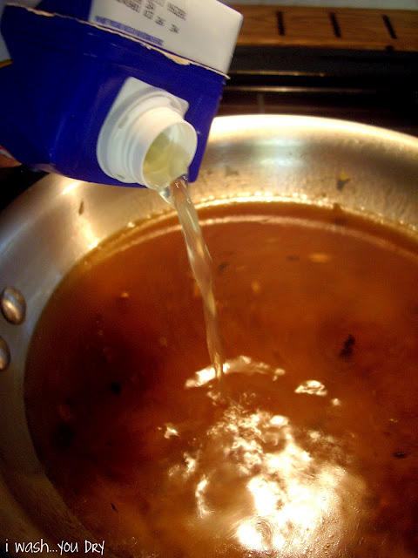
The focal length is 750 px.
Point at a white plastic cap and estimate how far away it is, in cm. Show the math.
Position in the image: (146, 139)
Edge pixels: (115, 178), (178, 99)
Size in pixels = sqrt((178 - 115)**2 + (178 - 99)**2) = 101 px
Actual size ~ 3.5 cm
Depth = focal length * actual size / size in pixels = 750 * 3.5 / 101 = 26.0 cm
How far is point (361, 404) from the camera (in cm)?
31.1
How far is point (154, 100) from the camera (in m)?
0.262
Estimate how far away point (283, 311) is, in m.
0.355
